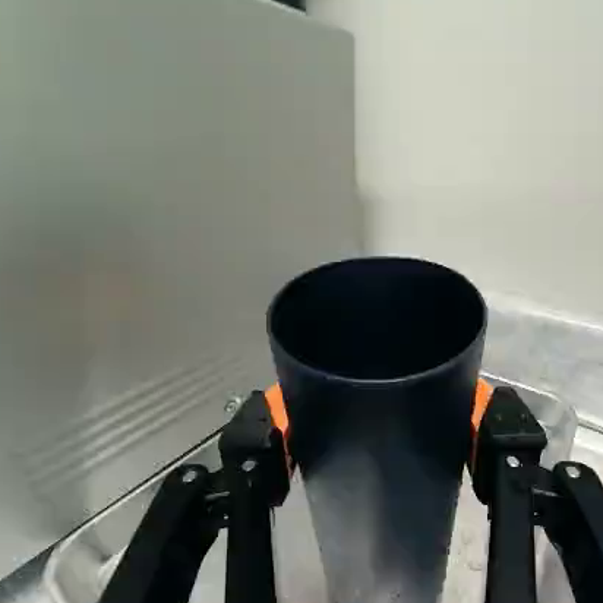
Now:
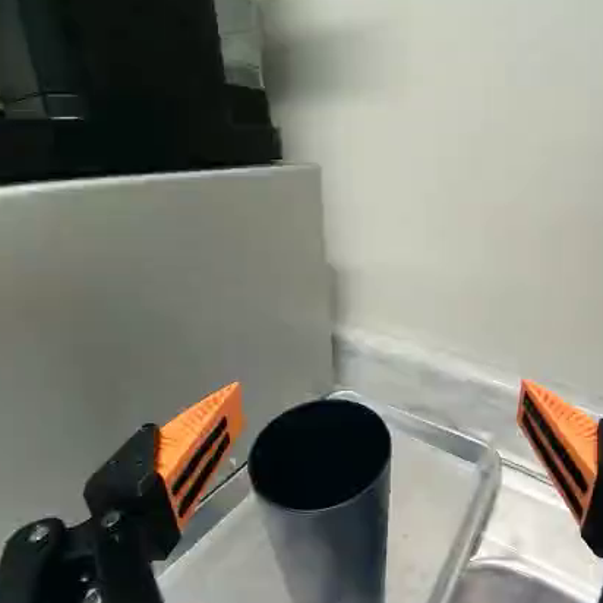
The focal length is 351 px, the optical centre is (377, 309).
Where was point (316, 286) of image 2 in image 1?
[343, 197]
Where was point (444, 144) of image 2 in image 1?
[511, 7]
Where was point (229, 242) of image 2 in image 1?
[237, 93]
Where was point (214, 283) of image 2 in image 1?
[217, 146]
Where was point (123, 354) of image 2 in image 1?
[86, 210]
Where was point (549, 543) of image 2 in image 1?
out of view
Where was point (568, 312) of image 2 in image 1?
out of view
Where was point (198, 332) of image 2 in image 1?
[194, 211]
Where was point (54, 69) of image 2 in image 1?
out of view
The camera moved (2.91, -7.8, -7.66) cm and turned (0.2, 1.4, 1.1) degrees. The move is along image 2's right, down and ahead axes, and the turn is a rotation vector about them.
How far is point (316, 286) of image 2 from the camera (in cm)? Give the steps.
In image 1: (343, 197)
Lens distortion: small
Corrected for the turn = (343, 197) rotated by (-0.2, -1.4, -1.1) degrees = (332, 199)
Disparity in y = 199 − 286 = -87 px
Pixels from centre = 199 − 309 = -110 px
Depth = (focal length × move down − pixels from centre × move ahead) / disparity = (351 × (-7.8) − (-110) × (-7.66)) / (-87) = (-2737.8 − 842.6) / (-87) = -3580.4 / (-87) = 41.2 cm
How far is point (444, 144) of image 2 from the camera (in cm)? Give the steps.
In image 1: (511, 7)
Lens distortion: small
Corrected for the turn = (511, 7) rotated by (-0.2, -1.4, -1.1) degrees = (495, 9)
Disparity in y = 9 − 144 = -135 px
Pixels from centre = 9 − 309 = -300 px
Depth = (focal length × move down − pixels from centre × move ahead) / disparity = (351 × (-7.8) − (-300) × (-7.66)) / (-135) = (-2737.8 − 2298) / (-135) = -5035.8 / (-135) = 37.3 cm
